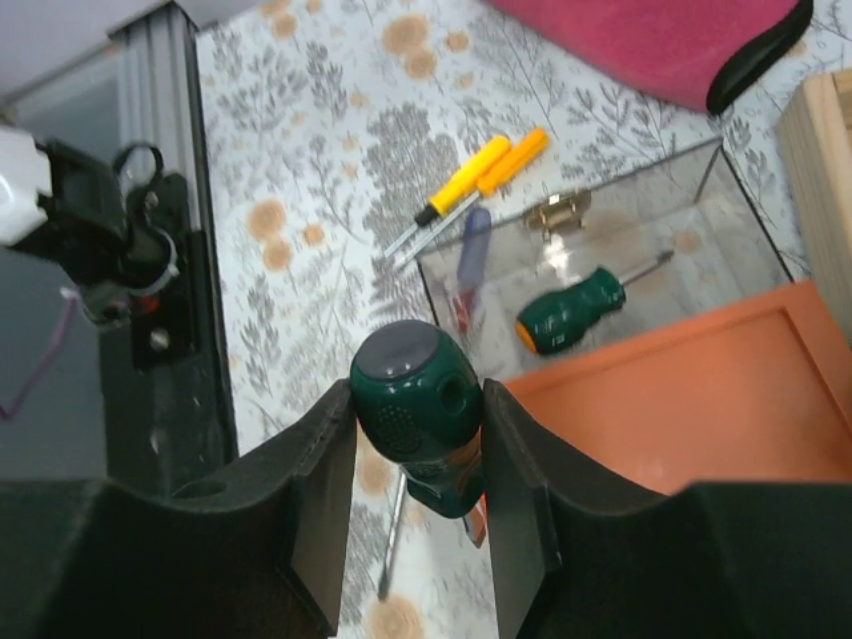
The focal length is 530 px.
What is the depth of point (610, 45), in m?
0.42
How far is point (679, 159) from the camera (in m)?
0.25
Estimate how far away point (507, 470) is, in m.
0.10
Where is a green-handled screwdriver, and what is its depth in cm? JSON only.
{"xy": [414, 400], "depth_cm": 12.7}
